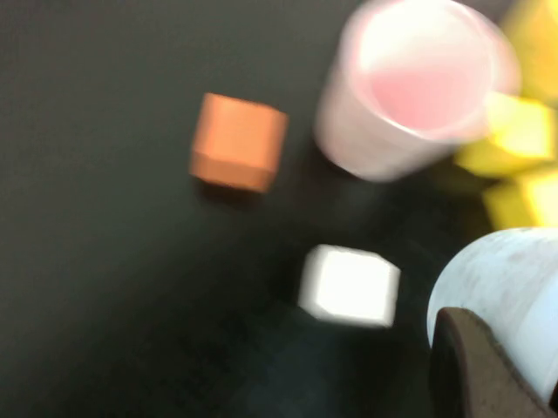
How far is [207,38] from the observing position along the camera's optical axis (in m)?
0.358

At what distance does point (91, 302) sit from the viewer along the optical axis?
0.288 m

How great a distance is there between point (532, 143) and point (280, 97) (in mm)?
158

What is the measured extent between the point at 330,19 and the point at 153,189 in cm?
18.0

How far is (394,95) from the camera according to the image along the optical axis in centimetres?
33.9

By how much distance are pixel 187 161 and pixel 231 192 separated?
33mm

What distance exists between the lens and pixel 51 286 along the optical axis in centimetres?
28.8

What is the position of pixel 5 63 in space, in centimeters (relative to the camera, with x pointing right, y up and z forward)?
(-16.8, 9.3, 32.6)

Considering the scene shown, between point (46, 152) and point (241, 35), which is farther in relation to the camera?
point (241, 35)

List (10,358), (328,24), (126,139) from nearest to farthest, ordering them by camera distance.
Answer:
1. (10,358)
2. (126,139)
3. (328,24)

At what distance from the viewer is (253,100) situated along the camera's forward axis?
34.8cm

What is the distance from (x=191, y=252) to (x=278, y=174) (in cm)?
7.4

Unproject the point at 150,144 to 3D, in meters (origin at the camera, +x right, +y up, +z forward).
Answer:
(-0.080, 0.043, 0.325)

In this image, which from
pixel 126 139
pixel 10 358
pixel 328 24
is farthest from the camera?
pixel 328 24

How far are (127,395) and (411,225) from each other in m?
0.194

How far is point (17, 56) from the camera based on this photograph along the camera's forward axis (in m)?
0.329

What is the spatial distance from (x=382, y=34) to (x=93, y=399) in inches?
9.97

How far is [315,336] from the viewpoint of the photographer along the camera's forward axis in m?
0.303

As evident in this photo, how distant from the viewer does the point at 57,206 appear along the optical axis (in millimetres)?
302

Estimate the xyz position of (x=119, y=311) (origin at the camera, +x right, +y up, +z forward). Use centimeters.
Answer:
(-8.7, -5.3, 28.9)

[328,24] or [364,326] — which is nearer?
[364,326]

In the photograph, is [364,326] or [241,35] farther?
[241,35]

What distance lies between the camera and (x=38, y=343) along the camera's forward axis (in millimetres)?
277
